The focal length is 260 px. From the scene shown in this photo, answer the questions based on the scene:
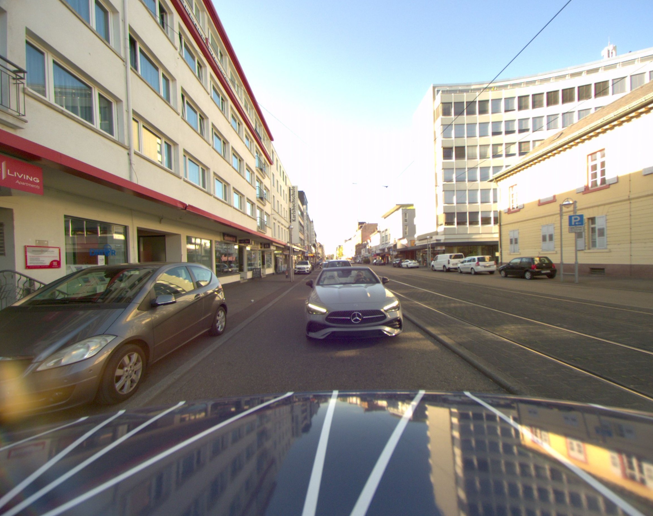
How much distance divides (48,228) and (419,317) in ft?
30.2

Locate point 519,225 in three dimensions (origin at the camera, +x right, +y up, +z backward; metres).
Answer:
(16.87, 2.86, -21.64)

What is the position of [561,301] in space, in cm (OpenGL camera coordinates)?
(789, -146, -821)

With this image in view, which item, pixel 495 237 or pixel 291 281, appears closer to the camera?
pixel 291 281

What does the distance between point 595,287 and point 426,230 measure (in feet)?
105

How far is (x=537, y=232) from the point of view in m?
19.7

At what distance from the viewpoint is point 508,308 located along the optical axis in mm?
7288

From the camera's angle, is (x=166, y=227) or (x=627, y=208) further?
(x=627, y=208)

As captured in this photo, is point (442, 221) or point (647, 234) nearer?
point (647, 234)

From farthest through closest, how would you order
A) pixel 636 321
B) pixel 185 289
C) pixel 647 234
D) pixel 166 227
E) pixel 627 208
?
pixel 627 208 → pixel 647 234 → pixel 166 227 → pixel 636 321 → pixel 185 289

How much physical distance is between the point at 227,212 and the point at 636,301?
1932 centimetres

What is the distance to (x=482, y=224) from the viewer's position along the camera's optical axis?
3631cm

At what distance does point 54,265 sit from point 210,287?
4.04m

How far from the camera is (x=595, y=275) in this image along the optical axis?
50.9 ft

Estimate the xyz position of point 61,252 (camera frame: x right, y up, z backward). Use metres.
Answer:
(-6.36, 0.12, -6.42)

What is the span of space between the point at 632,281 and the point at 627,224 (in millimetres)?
3191

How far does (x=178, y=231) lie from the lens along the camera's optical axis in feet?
37.4

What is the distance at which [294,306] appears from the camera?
966 centimetres

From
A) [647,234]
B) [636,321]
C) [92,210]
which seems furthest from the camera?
[647,234]

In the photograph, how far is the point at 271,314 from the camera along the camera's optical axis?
27.7ft

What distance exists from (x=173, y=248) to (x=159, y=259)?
1.57 meters

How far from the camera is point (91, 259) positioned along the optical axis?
24.0ft

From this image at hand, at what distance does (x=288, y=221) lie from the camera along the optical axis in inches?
1640
